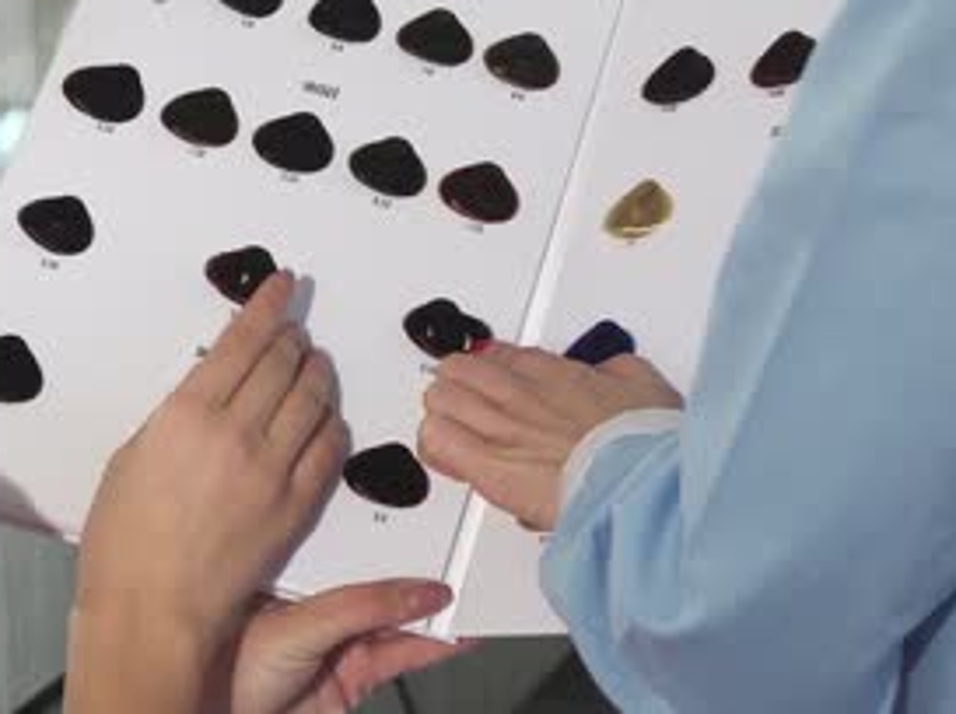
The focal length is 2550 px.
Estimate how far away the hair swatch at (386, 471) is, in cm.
123.0
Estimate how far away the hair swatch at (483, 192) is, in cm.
129.2
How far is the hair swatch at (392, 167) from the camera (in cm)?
129.3
